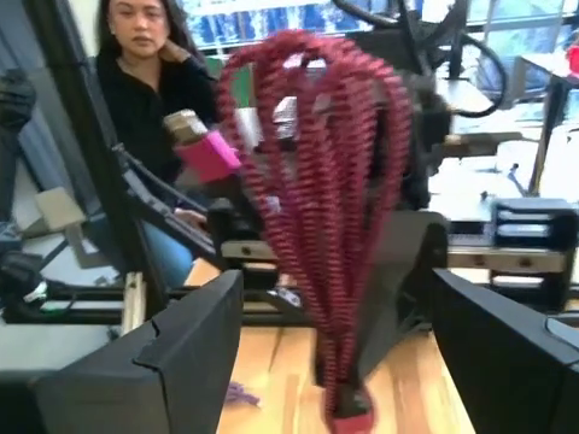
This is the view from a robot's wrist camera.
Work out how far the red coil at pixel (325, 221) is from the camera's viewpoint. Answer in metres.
Approx. 0.110 meters.
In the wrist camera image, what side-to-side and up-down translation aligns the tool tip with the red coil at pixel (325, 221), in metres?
Left: 0.005 meters, up: 0.016 meters.
